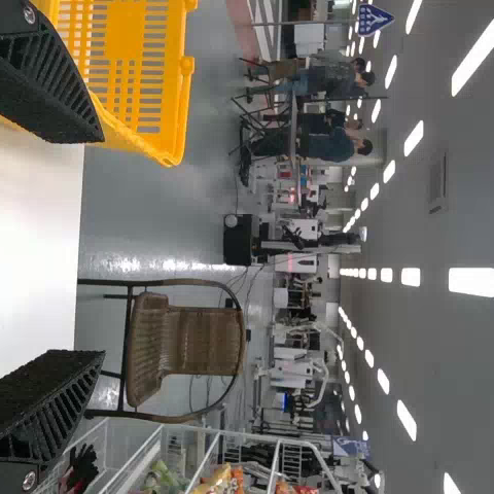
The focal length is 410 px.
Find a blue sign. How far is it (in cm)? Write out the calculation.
Pixel: (374, 18)
Edge pixels: (358, 20), (393, 20)
Size in pixels = 393 - 358 = 35 px
Actual size ≈ 46.7 cm
Depth = focal length * actual size / size in pixels = 410 * 46.7 / 35 = 547.1 cm
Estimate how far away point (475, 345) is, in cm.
411.0
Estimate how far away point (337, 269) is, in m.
9.073
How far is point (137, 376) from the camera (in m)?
1.530
